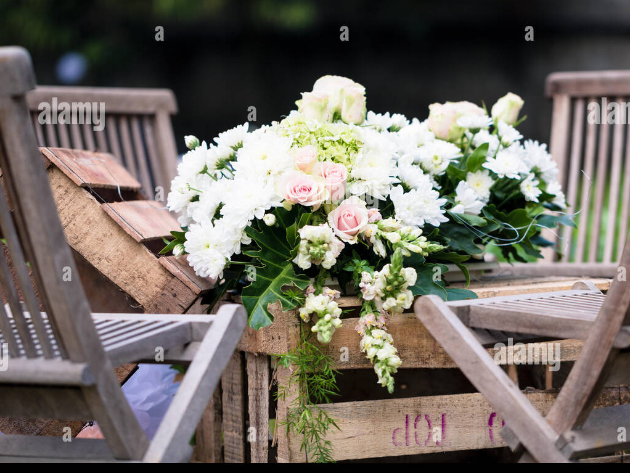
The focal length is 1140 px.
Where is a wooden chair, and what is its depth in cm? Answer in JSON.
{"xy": [599, 166], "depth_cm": 219.3}
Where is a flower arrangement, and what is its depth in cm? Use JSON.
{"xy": [360, 208], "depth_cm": 151.8}
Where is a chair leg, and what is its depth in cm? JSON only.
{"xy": [489, 378], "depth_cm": 137.3}
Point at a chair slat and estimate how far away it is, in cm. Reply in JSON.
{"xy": [14, 230], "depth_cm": 121.9}
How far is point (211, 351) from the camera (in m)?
1.354
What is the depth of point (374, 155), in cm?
156.9
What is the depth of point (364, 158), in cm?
156.9
